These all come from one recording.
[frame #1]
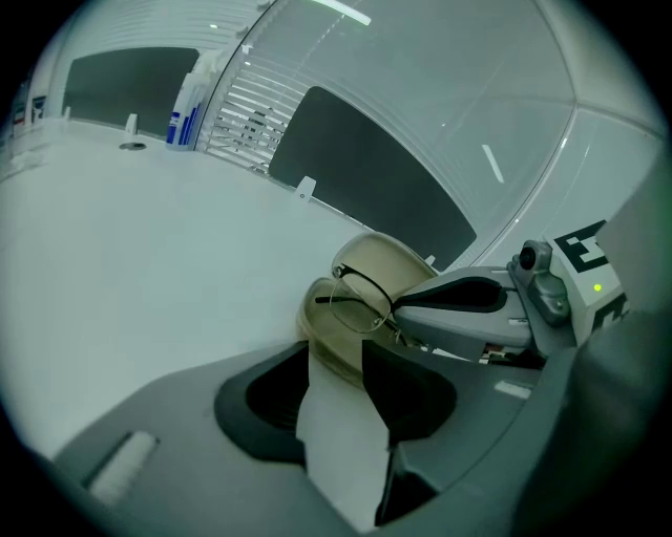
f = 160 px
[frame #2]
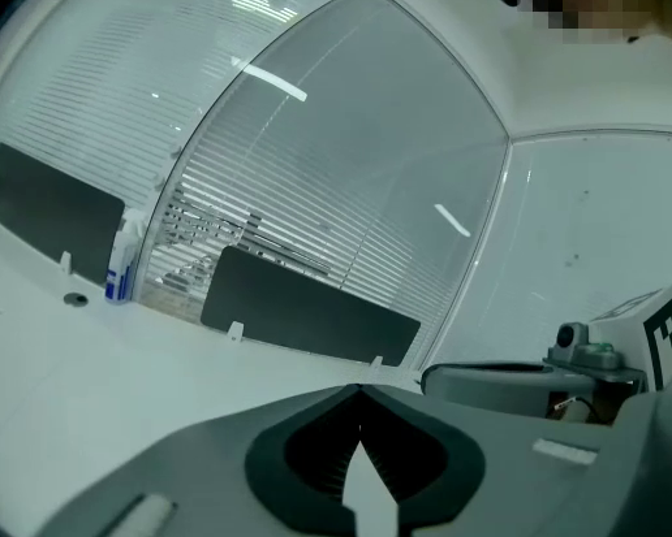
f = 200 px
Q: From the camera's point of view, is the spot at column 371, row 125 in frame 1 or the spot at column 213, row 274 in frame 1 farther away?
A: spot at column 371, row 125 in frame 1
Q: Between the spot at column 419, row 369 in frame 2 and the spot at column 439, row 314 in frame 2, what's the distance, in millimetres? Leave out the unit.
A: 318
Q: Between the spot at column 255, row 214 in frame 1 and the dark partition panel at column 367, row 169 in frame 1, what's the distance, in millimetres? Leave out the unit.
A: 297
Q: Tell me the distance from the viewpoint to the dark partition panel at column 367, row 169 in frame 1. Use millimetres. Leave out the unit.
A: 360
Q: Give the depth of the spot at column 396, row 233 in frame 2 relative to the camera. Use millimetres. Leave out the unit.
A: 723
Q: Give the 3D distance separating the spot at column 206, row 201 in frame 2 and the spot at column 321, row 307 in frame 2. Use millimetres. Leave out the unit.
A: 449
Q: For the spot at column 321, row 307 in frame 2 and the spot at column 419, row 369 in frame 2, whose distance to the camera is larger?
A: spot at column 419, row 369 in frame 2
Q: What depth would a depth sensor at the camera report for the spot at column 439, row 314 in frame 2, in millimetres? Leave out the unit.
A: 905
